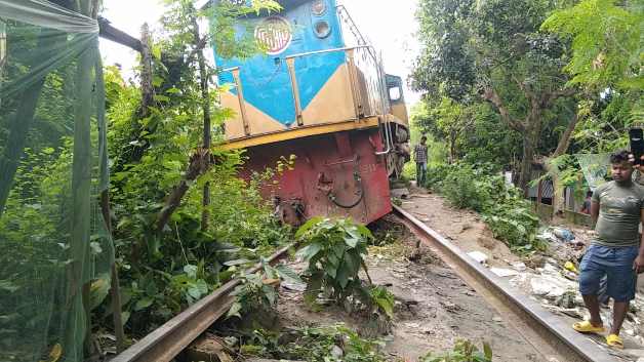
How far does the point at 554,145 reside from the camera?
1521 cm

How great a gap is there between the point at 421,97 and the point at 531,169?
16.7ft

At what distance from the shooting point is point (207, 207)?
3959 millimetres

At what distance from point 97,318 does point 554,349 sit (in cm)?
275

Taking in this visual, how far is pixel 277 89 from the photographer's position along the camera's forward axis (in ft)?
23.4

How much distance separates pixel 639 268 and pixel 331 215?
420 cm

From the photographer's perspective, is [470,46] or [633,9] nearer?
[633,9]

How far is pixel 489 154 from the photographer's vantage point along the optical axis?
52.7ft

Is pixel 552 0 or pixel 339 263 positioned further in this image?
pixel 552 0

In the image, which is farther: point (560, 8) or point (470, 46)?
point (470, 46)

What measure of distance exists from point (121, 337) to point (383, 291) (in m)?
2.01

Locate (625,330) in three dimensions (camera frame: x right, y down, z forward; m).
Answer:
(2.68, 1.32, 4.21)

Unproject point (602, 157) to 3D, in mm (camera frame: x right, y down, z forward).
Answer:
(4481, -377, 7617)

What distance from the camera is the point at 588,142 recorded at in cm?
1068

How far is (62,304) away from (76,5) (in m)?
1.30

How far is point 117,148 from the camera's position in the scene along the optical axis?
11.5 ft

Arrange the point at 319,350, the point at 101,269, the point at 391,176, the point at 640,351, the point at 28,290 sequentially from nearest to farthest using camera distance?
the point at 28,290 → the point at 101,269 → the point at 319,350 → the point at 640,351 → the point at 391,176

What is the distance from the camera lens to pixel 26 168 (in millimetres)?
1780

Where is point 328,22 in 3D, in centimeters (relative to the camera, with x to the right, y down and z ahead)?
(10, -236, 709)

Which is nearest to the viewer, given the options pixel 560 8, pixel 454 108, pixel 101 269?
pixel 101 269

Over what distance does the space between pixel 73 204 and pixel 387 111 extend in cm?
830

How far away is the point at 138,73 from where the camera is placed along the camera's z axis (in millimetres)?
3525

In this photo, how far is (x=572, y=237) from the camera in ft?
28.6
